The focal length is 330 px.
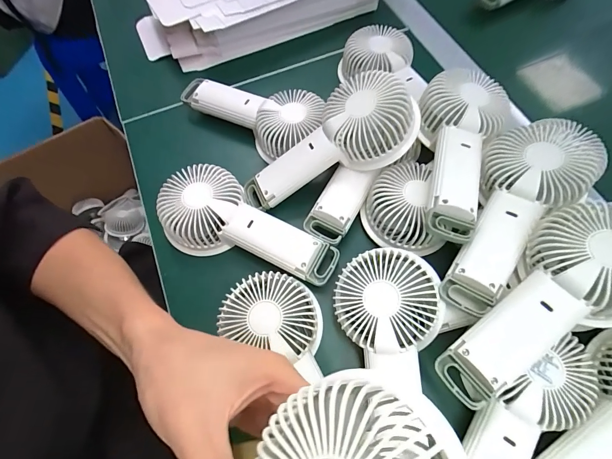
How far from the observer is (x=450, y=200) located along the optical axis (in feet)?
0.866

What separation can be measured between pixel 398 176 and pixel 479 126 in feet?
0.268

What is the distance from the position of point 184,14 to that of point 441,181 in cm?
38.2

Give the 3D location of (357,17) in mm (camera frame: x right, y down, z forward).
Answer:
(72, -297, 459)

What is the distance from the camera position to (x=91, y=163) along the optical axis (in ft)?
3.036

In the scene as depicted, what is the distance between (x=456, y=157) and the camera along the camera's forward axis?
283 millimetres

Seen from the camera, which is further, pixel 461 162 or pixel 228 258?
pixel 228 258

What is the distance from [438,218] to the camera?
0.266 m

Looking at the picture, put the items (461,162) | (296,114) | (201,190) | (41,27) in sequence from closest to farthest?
(461,162) → (201,190) → (296,114) → (41,27)

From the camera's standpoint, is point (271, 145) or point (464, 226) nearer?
point (464, 226)

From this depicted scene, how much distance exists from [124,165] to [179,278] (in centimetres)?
74.0

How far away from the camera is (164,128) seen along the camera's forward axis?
17.56 inches

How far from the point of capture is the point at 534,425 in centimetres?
23.0

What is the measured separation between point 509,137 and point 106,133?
917 millimetres

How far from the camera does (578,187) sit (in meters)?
0.255

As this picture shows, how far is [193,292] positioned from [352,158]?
0.208m

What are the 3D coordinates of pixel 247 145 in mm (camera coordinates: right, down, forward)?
(-70, -101, 394)

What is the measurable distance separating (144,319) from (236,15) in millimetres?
364

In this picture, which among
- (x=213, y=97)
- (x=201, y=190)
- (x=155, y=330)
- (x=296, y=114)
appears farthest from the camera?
(x=213, y=97)

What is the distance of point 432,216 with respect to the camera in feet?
0.882

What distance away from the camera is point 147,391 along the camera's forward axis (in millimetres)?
169

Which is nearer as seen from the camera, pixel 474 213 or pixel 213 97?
pixel 474 213

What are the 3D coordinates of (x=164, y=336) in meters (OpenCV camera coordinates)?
(-0.086, 0.065, 0.200)
